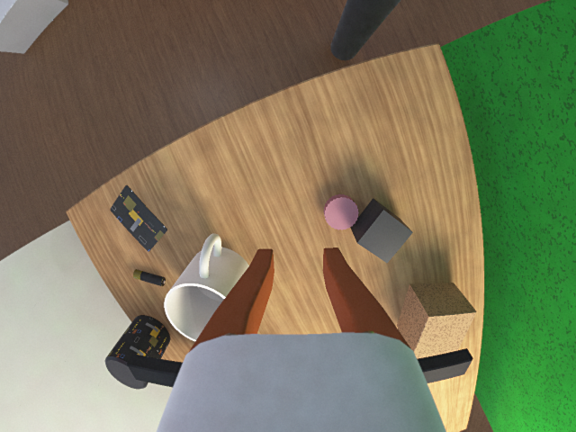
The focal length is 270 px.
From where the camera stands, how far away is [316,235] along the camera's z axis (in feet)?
1.084

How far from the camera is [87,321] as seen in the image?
60.0 cm

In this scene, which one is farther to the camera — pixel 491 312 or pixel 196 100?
pixel 196 100

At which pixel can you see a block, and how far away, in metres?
(380,230), 0.276 metres

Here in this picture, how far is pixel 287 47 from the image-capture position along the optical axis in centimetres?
77.2

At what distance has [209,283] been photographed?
0.265 m

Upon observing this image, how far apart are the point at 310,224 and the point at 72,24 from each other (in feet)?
4.509

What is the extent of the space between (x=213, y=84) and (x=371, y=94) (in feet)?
2.364

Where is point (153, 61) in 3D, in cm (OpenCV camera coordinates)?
(-49.3, -56.2, 79.6)

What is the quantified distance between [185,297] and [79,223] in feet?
0.730

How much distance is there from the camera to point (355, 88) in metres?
0.271

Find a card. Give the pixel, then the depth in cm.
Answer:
(138,219), 33.6 cm

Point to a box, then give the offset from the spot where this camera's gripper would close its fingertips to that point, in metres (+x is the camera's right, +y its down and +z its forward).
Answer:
[435,319], offset (0.172, 0.101, 0.133)

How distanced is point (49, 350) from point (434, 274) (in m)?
0.856

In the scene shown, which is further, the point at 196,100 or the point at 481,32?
the point at 196,100

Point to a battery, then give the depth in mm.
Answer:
(149, 277), 353 mm

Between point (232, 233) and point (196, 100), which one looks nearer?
point (232, 233)

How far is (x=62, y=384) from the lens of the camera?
1.386 ft

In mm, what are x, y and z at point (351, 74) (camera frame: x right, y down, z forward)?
(69, -156, 266)

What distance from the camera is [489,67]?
0.833 feet

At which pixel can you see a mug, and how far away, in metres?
(199, 301), 0.348 metres

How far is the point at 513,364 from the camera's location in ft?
1.231

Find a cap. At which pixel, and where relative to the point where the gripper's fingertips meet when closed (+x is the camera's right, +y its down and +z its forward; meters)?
(340, 211), offset (0.054, -0.029, 0.159)
